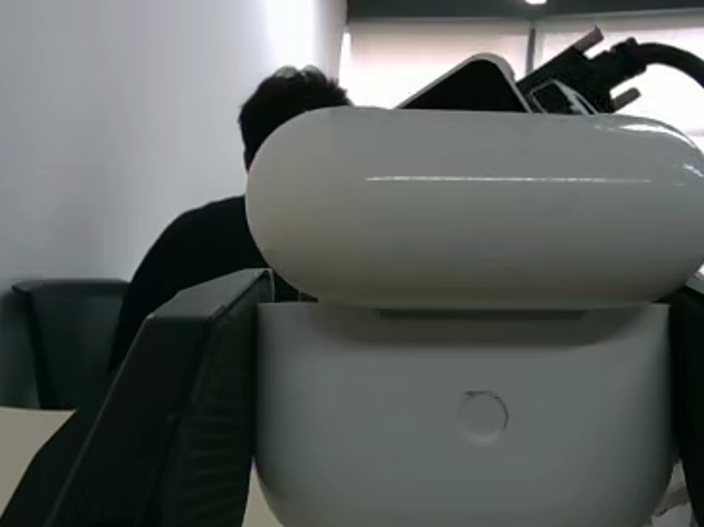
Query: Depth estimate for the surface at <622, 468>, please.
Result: It's roughly 8cm from the lens.
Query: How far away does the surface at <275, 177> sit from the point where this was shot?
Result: That's 8cm.
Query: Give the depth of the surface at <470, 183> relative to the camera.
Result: 8cm, roughly.
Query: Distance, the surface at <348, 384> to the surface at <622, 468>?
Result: 3cm or so.
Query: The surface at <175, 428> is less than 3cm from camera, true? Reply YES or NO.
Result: NO
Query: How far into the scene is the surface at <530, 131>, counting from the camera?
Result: 8cm.
